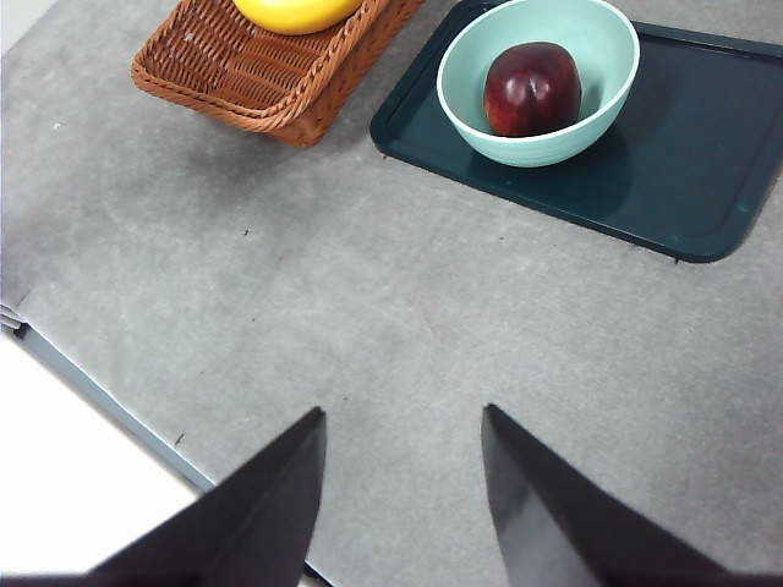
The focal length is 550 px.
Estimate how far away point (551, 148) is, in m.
0.323
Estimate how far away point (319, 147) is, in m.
0.445
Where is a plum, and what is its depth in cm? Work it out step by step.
Position in the image: (532, 88)
Opposite edges: (483, 98), (579, 80)
Span in the image = √((579 − 483)² + (98 − 80)²) = 98 px
Actual span ≈ 5.8 cm
Distance = focal length × actual span ÷ span in the image = 550 × 5.8 ÷ 98 = 32.6 cm
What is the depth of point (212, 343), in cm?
39.3
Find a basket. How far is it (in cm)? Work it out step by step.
Position in the image: (264, 67)
Opposite edges: (131, 73), (365, 73)
Span in the image = 365 − 131 = 234 px
Actual span ≈ 19.0 cm
Distance = focal length × actual span ÷ span in the image = 550 × 19.0 ÷ 234 = 44.7 cm
